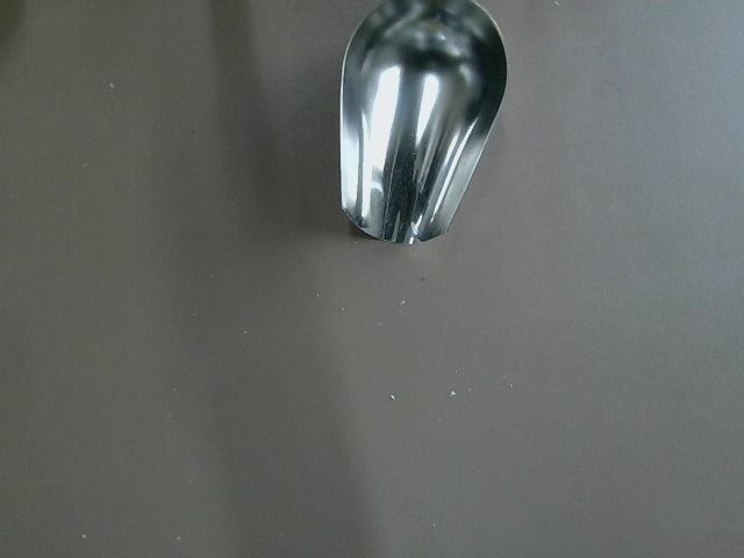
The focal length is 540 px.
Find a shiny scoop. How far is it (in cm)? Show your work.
Position in the image: (420, 115)
Edge pixels: (340, 122), (494, 122)
Span in pixels = 494 - 340 = 154 px
Physical span ≈ 9.3 cm
Distance = focal length × physical span / span in pixels = 540 × 9.3 / 154 = 32.6 cm
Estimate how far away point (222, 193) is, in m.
0.358
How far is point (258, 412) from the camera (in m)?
0.356
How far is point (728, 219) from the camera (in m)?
0.345
